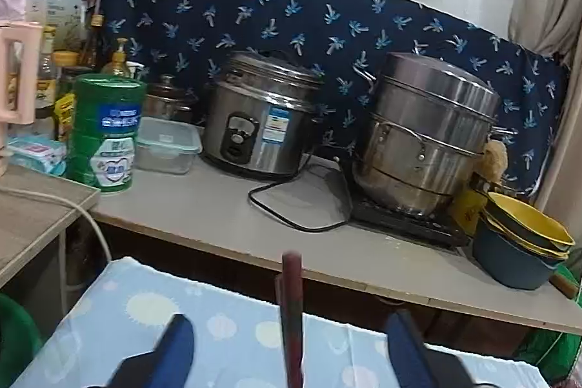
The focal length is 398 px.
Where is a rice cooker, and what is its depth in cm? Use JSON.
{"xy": [259, 117], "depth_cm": 80.9}
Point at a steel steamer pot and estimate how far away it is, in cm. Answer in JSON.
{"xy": [423, 131], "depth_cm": 73.6}
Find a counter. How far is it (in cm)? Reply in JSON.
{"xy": [222, 215], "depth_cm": 68.4}
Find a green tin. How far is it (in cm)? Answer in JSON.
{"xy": [107, 136], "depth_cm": 58.2}
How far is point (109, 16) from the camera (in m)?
0.994
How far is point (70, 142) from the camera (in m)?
0.591
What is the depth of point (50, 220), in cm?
46.1
